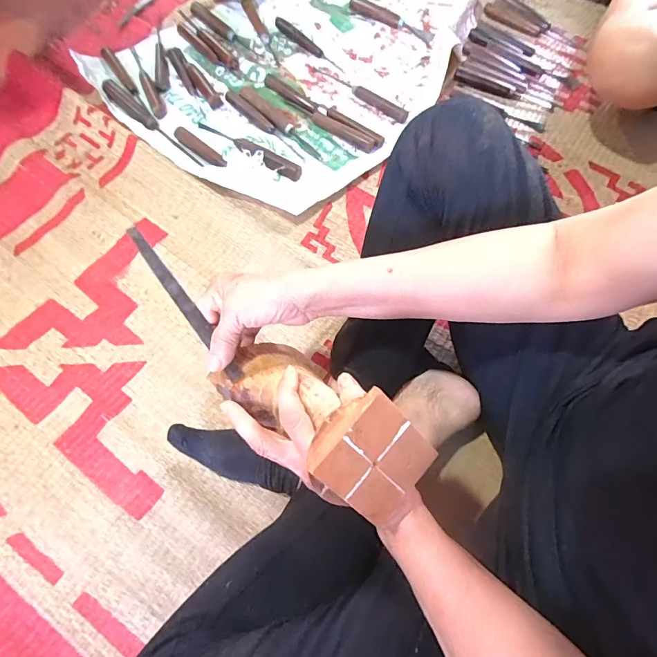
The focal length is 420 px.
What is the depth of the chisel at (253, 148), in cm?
64.1
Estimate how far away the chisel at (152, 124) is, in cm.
65.3
